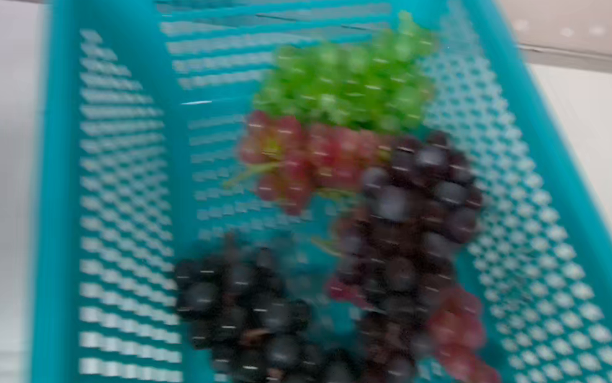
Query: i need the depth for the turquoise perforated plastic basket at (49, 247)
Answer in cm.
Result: 19.5 centimeters
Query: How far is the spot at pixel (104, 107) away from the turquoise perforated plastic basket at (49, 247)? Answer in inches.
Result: 3.8 inches
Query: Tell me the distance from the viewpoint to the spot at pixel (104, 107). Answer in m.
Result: 0.265 meters
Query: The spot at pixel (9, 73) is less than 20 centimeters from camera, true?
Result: No
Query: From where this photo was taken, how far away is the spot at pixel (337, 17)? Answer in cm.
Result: 33.2 centimeters
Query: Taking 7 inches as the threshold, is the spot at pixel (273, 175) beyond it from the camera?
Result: Yes
